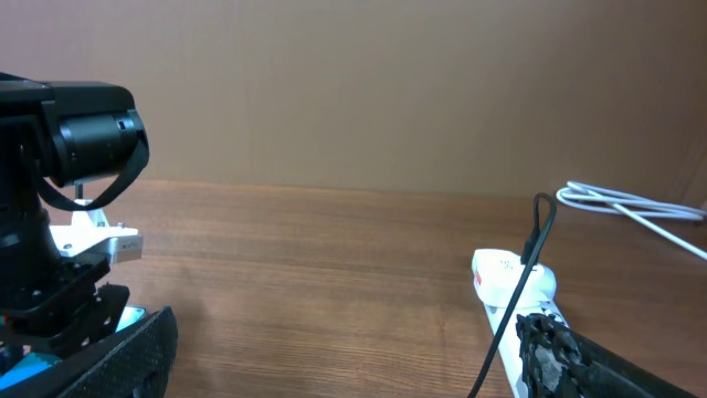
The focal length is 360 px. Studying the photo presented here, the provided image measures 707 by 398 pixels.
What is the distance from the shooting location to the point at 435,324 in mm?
352

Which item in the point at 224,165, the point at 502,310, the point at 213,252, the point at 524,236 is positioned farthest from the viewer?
the point at 224,165

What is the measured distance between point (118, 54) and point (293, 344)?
0.55 m

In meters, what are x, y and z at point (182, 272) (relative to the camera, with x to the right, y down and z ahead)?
(-0.195, 0.087, 0.417)

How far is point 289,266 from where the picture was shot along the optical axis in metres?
0.43

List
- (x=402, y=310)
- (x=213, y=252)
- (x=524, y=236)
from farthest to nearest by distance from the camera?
(x=524, y=236) > (x=213, y=252) > (x=402, y=310)

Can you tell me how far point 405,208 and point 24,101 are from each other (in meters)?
0.48

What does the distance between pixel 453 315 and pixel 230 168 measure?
46.6 cm

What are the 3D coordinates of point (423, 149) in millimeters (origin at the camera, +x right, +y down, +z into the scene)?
(125, -82, 611)

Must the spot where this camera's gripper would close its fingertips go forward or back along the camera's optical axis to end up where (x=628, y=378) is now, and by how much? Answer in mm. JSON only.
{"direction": "back", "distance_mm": 33}

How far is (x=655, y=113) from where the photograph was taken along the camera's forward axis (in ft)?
1.83

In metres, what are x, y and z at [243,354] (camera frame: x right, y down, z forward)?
(-0.094, 0.137, 0.313)

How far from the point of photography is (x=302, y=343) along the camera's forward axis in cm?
32.6

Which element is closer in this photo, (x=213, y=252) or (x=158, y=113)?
(x=213, y=252)

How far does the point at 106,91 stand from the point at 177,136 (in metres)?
0.41

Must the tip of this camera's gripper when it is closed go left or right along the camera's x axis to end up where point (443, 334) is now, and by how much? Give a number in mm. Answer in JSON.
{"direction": "right", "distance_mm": 89}

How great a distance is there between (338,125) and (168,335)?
1.758ft

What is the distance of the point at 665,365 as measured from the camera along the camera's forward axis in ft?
1.03

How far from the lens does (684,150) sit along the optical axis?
58.1 cm

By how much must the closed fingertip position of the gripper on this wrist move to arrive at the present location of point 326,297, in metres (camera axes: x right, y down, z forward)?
(-0.025, 0.072, 0.289)

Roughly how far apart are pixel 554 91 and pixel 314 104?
379mm

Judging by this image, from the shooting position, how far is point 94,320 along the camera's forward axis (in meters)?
0.24

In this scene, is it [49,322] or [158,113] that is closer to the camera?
[49,322]

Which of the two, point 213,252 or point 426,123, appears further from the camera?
point 426,123

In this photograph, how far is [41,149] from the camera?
20.5 cm

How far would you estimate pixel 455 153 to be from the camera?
2.001 feet

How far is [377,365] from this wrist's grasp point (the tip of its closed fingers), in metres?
0.24
